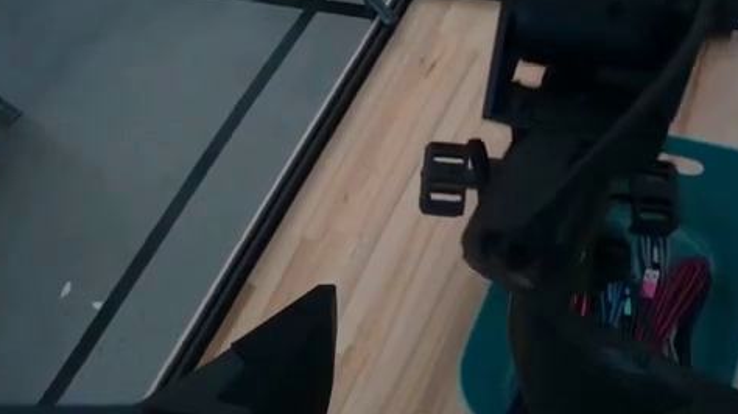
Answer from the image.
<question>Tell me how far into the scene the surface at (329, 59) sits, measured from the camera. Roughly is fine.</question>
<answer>2.0 m.</answer>
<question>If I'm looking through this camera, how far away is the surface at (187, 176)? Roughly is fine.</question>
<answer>1.9 m.</answer>
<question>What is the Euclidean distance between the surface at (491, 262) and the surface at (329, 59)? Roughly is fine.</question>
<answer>1.9 m.</answer>
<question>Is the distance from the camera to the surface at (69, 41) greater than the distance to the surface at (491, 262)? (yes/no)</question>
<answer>Yes.</answer>
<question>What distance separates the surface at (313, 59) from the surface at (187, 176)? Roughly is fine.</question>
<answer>0.7 m.</answer>
